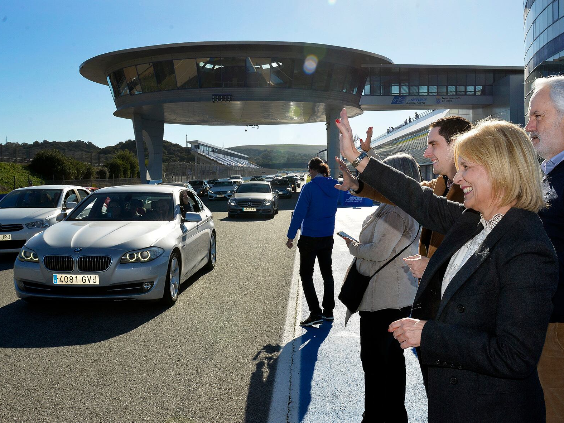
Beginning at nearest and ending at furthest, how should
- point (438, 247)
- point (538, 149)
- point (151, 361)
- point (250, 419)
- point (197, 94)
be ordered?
point (438, 247)
point (538, 149)
point (250, 419)
point (151, 361)
point (197, 94)

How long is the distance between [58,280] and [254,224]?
40.2 feet

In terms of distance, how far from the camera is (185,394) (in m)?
3.78

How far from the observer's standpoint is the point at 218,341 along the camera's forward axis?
5080mm

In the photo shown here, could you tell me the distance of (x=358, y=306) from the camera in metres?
3.56

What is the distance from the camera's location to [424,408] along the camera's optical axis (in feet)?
12.0

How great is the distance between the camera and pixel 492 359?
1.69 metres

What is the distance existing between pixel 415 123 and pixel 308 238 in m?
65.3

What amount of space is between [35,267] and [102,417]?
3.20 meters

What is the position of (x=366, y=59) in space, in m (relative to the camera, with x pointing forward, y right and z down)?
(42.85, 7.30, -13.20)

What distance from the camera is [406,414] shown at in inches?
129

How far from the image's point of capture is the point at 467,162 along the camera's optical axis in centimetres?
193

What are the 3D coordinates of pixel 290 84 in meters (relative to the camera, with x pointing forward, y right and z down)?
(39.98, 0.72, -10.30)

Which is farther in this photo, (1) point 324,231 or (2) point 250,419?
(1) point 324,231

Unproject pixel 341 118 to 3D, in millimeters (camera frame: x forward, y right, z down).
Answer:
(2298, 278, -435)

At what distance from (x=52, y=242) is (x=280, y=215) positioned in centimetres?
1707

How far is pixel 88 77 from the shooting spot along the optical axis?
1845 inches

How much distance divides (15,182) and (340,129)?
4362 cm

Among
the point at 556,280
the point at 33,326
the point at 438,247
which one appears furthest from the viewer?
the point at 33,326

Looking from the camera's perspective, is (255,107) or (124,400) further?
(255,107)

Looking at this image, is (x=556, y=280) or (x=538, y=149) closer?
(x=556, y=280)

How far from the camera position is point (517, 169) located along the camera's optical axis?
5.99 ft

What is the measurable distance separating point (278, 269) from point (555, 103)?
7.04 metres
